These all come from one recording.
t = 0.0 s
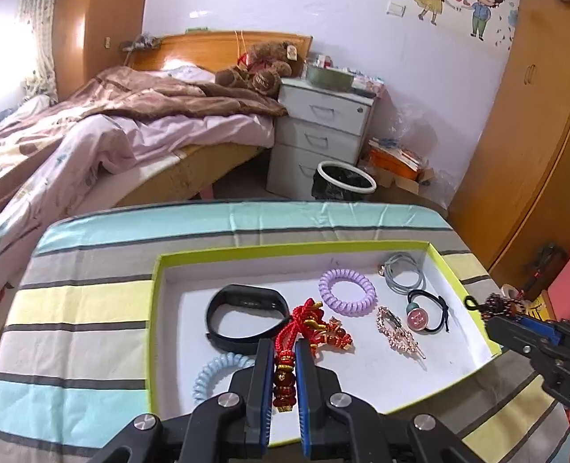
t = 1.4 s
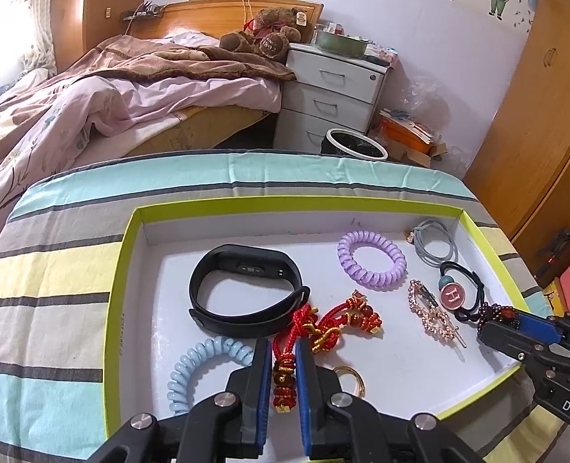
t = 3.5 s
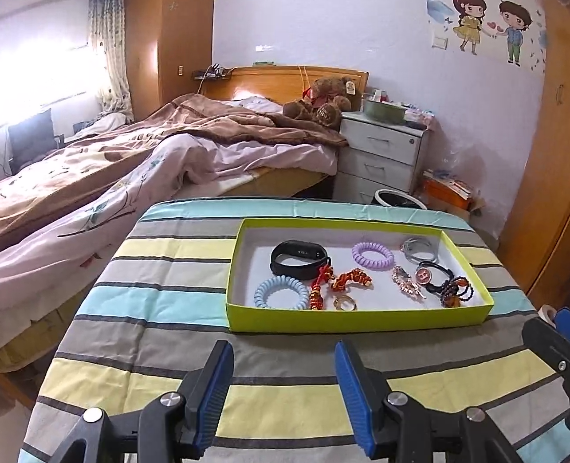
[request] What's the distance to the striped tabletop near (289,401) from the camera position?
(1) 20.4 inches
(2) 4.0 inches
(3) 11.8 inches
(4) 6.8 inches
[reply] (4) 6.8 inches
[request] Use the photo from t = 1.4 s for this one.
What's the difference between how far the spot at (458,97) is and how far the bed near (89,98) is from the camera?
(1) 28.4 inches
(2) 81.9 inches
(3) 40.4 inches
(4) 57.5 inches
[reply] (1) 28.4 inches
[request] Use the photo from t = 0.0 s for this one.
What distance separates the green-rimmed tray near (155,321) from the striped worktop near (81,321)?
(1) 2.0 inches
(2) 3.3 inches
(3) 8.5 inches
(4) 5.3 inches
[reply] (2) 3.3 inches
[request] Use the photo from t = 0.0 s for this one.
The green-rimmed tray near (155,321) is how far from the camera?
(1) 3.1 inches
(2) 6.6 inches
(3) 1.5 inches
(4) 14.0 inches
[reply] (2) 6.6 inches
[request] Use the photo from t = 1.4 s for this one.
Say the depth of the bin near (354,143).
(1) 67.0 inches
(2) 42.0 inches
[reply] (2) 42.0 inches
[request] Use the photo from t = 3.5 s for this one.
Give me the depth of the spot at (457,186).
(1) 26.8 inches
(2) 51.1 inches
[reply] (2) 51.1 inches
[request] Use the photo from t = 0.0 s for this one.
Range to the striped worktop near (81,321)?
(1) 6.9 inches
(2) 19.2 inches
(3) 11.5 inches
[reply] (1) 6.9 inches
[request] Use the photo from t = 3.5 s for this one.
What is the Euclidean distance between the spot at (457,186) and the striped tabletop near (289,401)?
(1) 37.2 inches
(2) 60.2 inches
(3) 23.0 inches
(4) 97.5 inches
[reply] (2) 60.2 inches
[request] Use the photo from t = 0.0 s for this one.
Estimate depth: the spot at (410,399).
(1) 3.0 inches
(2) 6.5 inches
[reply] (2) 6.5 inches
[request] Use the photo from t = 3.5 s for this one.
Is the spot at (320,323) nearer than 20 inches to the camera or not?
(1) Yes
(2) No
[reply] (1) Yes
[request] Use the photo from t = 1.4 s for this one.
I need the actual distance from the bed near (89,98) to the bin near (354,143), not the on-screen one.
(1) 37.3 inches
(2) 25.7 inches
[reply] (1) 37.3 inches
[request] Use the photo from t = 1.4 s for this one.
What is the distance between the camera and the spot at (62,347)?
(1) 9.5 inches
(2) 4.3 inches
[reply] (2) 4.3 inches
